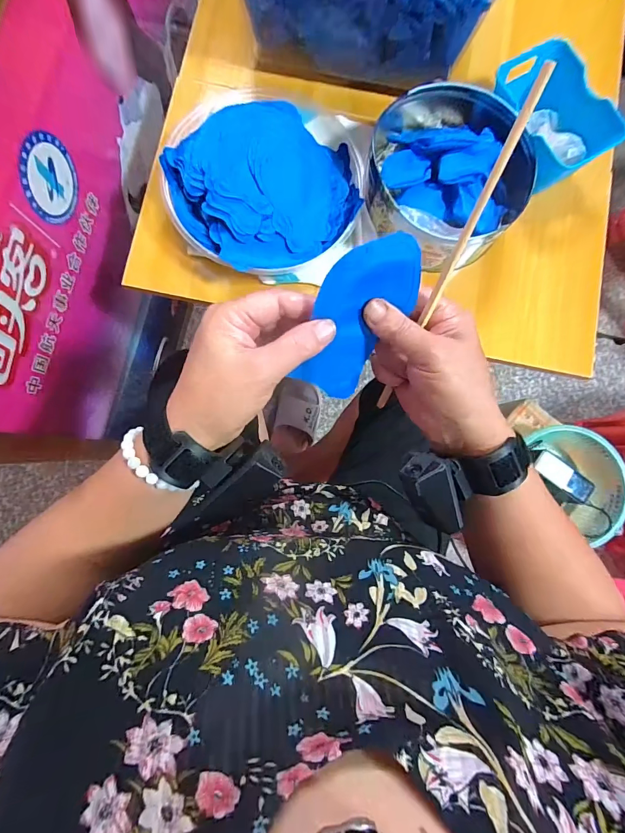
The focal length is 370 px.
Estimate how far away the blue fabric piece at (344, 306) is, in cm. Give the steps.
Endpoints: (405, 233), (324, 394)
Actual size ≈ 12.5 cm
Apparent size = √((405 - 324)² + (394 - 233)²) = 180 px
Distance = focal length × actual size / apparent size = 370 × 12.5 / 180 = 25.7 cm
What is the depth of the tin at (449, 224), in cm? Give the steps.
Endpoints: (440, 81), (440, 270)
Actual size ≈ 23.4 cm
Apparent size = 270 - 81 = 189 px
Distance = focal length × actual size / apparent size = 370 × 23.4 / 189 = 45.8 cm
